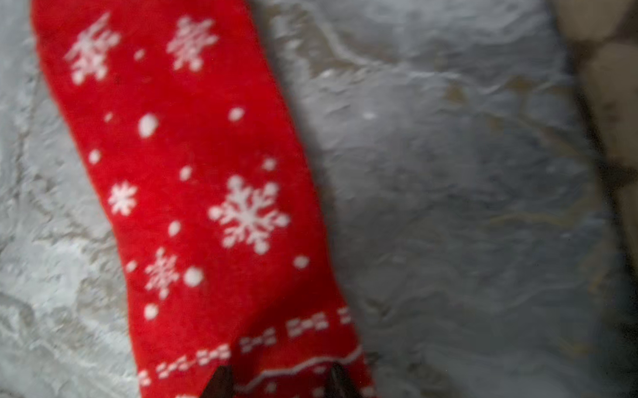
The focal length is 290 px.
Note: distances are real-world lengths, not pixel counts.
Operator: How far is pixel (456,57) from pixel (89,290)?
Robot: 0.153 metres
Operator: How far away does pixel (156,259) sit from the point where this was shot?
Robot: 0.099 metres
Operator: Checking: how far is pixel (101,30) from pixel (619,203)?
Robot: 0.163 metres
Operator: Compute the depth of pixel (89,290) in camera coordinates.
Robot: 0.110 metres
